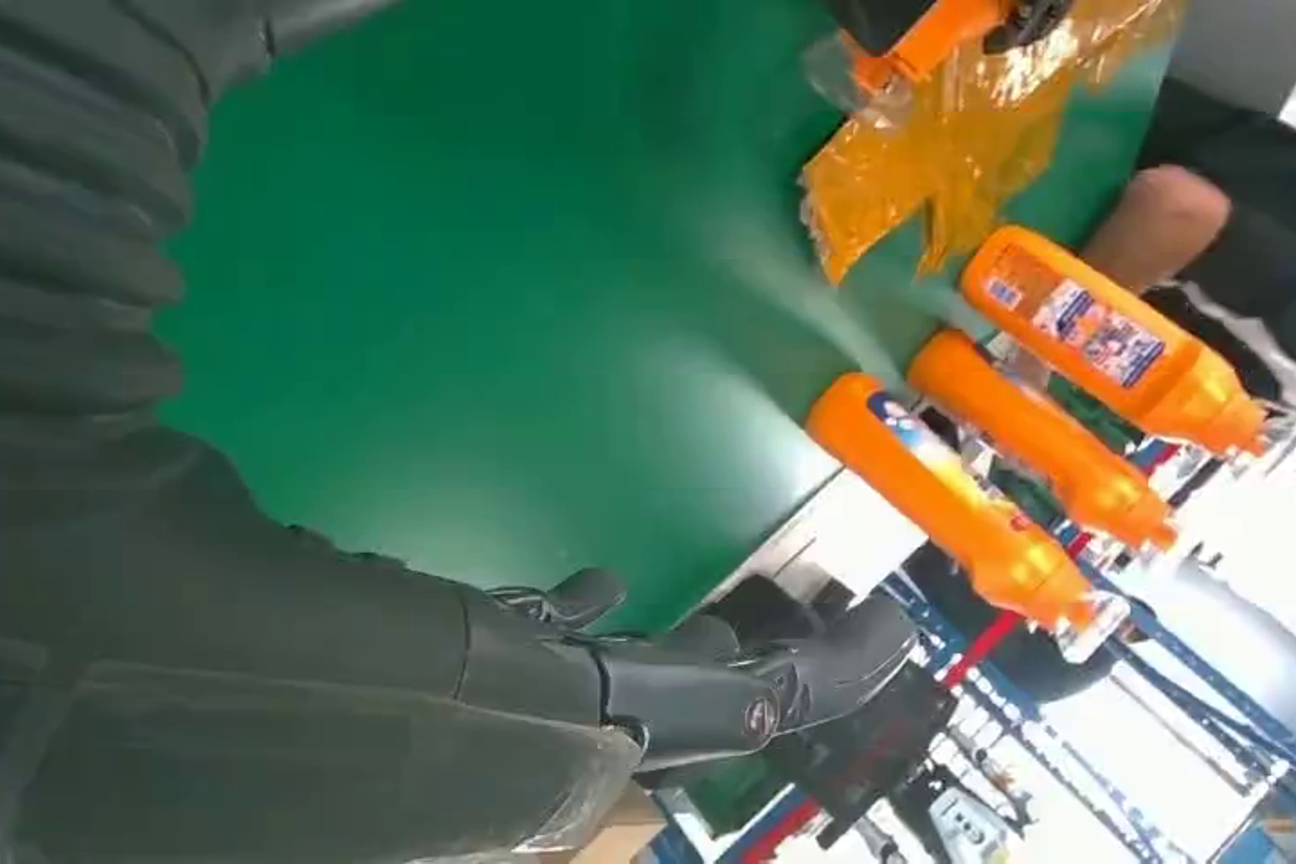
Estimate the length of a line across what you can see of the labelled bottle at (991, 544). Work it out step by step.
Physical span ≈ 28.8 cm
Edge pixels: (823, 394), (1101, 642)
Apparent span = √((1101 − 823)² + (642 − 394)²) = 373 px
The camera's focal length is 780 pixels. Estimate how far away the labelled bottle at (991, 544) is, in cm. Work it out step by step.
Depth = focal length × physical span / apparent span = 780 × 28.8 / 373 = 60.2 cm
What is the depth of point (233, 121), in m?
0.239
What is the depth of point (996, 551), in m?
0.590
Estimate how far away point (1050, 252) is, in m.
0.665
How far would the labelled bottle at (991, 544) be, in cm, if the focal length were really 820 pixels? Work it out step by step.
Depth = focal length × physical span / apparent span = 820 × 28.8 / 373 = 63.3 cm
